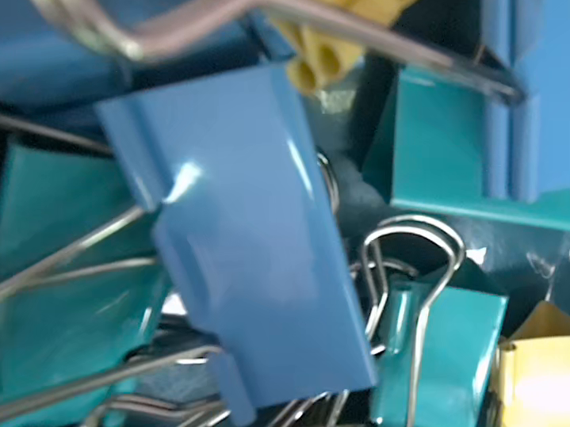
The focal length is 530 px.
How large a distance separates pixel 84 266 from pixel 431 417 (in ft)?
0.232

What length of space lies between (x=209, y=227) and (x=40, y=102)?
0.024m

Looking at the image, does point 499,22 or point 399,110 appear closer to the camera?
point 499,22

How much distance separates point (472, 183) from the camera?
0.093m

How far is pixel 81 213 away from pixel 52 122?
0.012 metres

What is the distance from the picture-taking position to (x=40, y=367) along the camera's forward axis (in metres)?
0.092

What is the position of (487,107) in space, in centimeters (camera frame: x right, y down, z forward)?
(2.8, -1.4, 7.3)

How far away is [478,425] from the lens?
0.118 metres

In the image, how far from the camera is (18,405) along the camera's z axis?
9.0 centimetres

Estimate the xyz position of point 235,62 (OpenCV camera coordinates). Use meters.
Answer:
(-0.005, -0.019, 0.081)

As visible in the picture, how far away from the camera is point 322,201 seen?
0.278ft

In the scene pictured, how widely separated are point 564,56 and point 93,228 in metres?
0.072

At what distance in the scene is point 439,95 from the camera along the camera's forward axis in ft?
0.304

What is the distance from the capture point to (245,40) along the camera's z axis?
0.078 meters

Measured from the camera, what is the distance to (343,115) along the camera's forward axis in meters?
0.107

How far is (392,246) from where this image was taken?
0.354 ft

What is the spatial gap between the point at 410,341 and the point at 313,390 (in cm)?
2.4

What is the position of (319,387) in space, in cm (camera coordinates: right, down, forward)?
(0.6, 2.9, 9.4)

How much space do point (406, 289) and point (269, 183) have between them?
1.45 inches
